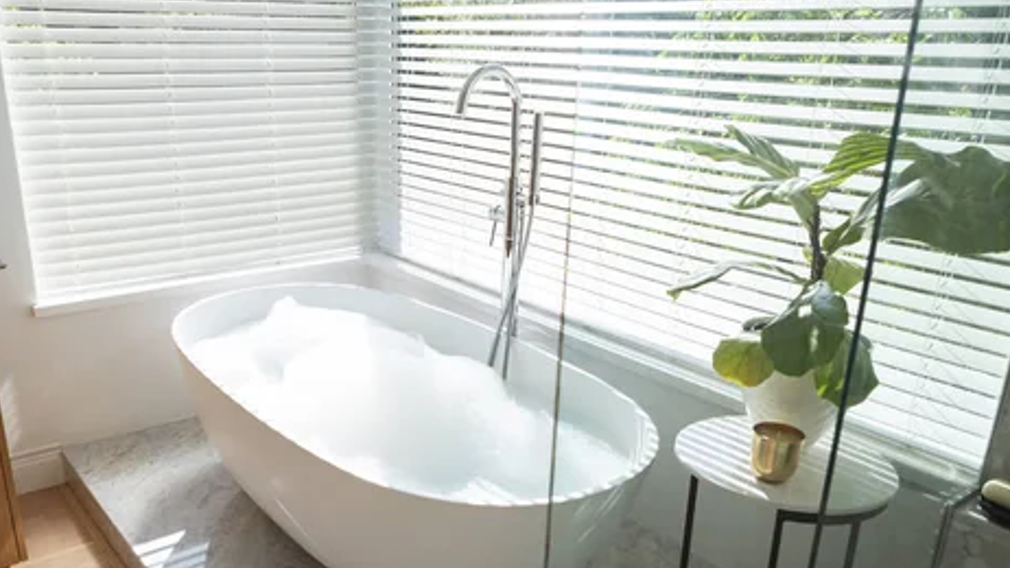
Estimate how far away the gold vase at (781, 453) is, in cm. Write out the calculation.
Edge pixels: (777, 422), (777, 484)
Actual size ≈ 11.9 cm
Size in pixels = 484 - 422 = 62 px
Focal length ≈ 850 px
Distance = focal length · actual size / size in pixels = 850 · 11.9 / 62 = 163.1 cm
